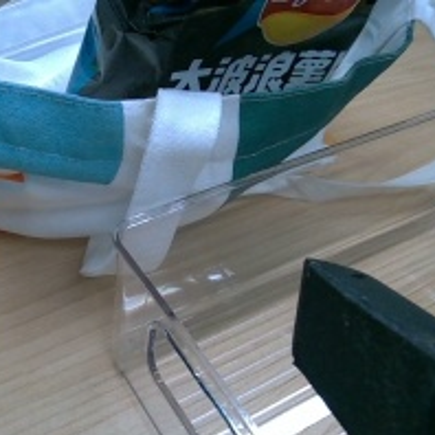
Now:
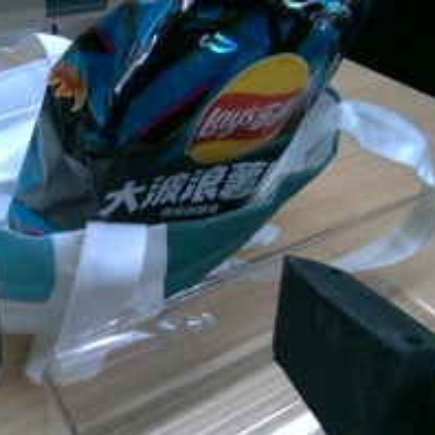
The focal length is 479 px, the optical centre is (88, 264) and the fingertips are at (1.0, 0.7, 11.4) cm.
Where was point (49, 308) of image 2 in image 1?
[113, 191]
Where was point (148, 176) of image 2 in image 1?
[214, 56]
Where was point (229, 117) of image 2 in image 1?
out of view
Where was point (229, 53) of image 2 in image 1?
out of view
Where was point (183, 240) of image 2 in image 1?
[255, 115]
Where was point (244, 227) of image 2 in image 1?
[318, 110]
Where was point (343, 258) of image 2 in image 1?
[408, 175]
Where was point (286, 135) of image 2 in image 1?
[359, 18]
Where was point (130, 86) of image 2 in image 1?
out of view
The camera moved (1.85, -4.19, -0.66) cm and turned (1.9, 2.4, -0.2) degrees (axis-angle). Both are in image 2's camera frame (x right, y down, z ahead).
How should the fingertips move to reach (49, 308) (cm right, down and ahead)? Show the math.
Match in image 1: (113, 191)
Lens distortion: small
Corrected for the turn = (113, 191) rotated by (-1.9, -2.4, 0.2) degrees = (93, 207)
Disparity in y = 207 − 308 = -101 px
Pixels from centre = 207 − 264 = -57 px
Depth = (focal length × move down − pixels from centre × move ahead) ÷ disparity = (479 × (-4.19) − (-57) × (-0.66)) ÷ (-101) = (-2007.01 − 37.62) ÷ (-101) = -2044.63 ÷ (-101) = 20.2 cm
Right of the camera = (x − centre x) × depth ÷ focal length = (49 − 88) × 20.2 ÷ 479 = -1.6 cm
Down from the camera = (y − centre y) × depth ÷ focal length = (308 − 264) × 20.2 ÷ 479 = 1.9 cm
Offset = (right, down, depth) − fingertips = (-1.6, 1.9, 20.2) − (1.0, 0.7, 11.4) = (-2.6, 1.2, 8.8) cm
Between the fingers? no
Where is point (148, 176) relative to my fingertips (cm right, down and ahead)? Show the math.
Match in image 1: (214, 56)
Lens distortion: small
Corrected for the turn = (214, 56) rotated by (-1.9, -2.4, 0.2) degrees = (192, 77)
Disparity in y = 77 − 176 = -99 px
Pixels from centre = 77 − 264 = -187 px
Depth = (focal length × move down − pixels from centre × move ahead) ÷ disparity = (479 × (-4.19) − (-187) × (-0.66)) ÷ (-99) = (-2007.01 − 123.42) ÷ (-99) = -2130.43 ÷ (-99) = 21.5 cm
Right of the camera = (x − centre x) × depth ÷ focal length = (148 − 88) × 21.5 ÷ 479 = 2.7 cm
Down from the camera = (y − centre y) × depth ÷ focal length = (176 − 264) × 21.5 ÷ 479 = -3.9 cm
Offset = (right, down, depth) − fingertips = (2.7, -3.9, 21.5) − (1.0, 0.7, 11.4) = (1.7, -4.6, 10.1) cm
Between the fingers? no
